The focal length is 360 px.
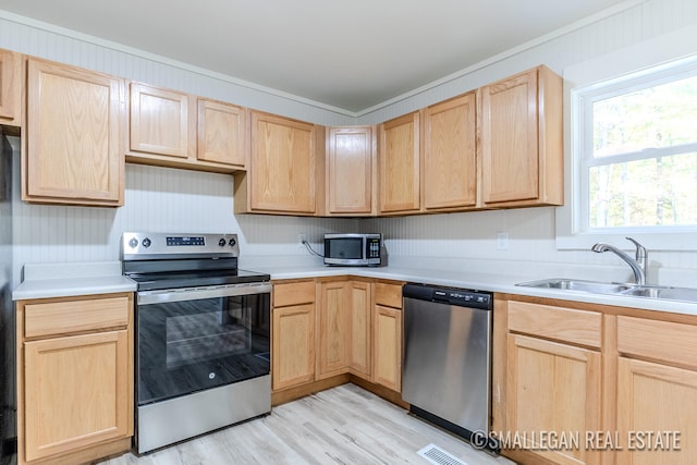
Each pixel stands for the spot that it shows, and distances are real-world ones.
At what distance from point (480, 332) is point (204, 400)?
64.9 inches

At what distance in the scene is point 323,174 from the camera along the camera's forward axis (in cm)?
314

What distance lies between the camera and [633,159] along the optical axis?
205cm

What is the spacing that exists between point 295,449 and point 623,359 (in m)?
1.67

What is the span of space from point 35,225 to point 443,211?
8.63 ft

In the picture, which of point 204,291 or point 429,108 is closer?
point 204,291

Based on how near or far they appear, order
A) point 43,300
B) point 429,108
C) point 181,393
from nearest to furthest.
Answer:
point 43,300, point 181,393, point 429,108

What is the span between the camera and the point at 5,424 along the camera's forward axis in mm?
1862

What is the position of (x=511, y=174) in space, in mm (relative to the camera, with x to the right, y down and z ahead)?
(984, -349, 2186)

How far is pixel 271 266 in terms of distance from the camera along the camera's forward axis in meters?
3.10

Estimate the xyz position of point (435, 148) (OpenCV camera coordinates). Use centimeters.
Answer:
(63, -61, 262)

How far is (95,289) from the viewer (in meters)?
1.83

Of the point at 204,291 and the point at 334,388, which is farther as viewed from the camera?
the point at 334,388

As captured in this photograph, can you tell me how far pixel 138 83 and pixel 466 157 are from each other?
7.04 feet

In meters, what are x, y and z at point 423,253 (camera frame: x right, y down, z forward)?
(0.64, 0.18, 3.11)

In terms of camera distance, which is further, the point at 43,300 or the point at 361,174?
the point at 361,174

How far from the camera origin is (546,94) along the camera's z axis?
81.7 inches

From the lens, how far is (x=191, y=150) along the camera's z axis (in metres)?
2.46

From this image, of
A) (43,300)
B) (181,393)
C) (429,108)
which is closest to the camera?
(43,300)

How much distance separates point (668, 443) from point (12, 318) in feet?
10.4

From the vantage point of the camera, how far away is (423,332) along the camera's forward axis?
2.25 meters

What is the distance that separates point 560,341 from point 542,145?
108 cm

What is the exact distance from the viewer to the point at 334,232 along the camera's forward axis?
11.9ft
